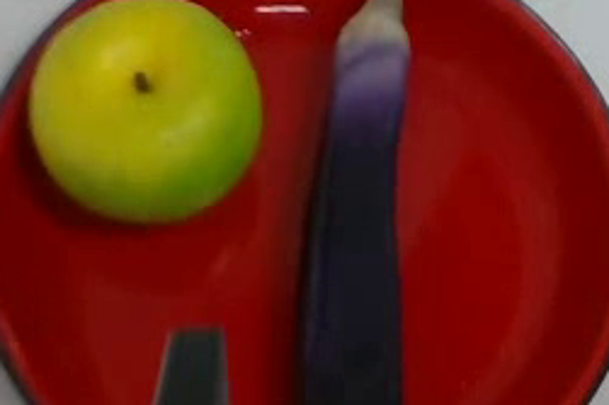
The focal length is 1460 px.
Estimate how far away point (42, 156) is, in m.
0.520
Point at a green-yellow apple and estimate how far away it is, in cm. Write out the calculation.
Pixel: (144, 110)
Endpoints: (30, 110), (263, 110)
Span in pixels = 263 - 30 = 233 px
Actual span ≈ 8.2 cm
Depth = focal length · actual span / span in pixels = 1460 · 8.2 / 233 = 51.4 cm
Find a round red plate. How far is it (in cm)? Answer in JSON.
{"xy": [527, 214], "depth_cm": 56.0}
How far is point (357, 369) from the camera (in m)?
0.492
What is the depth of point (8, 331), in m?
0.506
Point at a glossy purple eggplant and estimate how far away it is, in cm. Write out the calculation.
Pixel: (353, 258)
Endpoints: (305, 239), (395, 240)
Span in pixels = √((395 - 305)² + (240 - 239)²) = 90 px
Actual span ≈ 3.2 cm
Depth = focal length · actual span / span in pixels = 1460 · 3.2 / 90 = 51.9 cm
